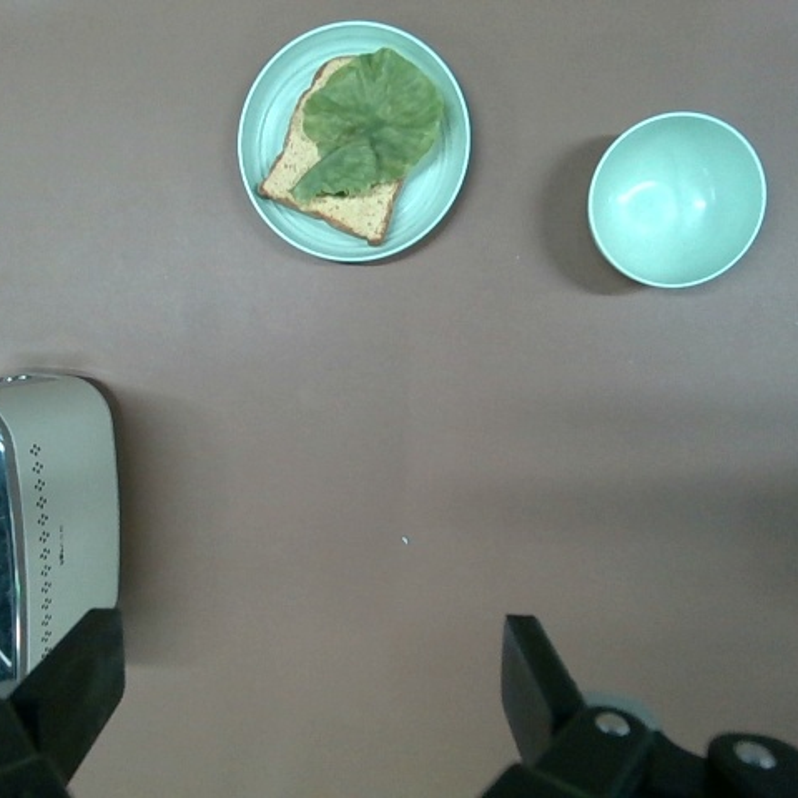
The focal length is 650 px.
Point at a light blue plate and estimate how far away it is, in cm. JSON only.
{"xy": [433, 187], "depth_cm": 55.8}
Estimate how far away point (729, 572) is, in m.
0.581
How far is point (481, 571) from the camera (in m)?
0.600
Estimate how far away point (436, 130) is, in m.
0.535
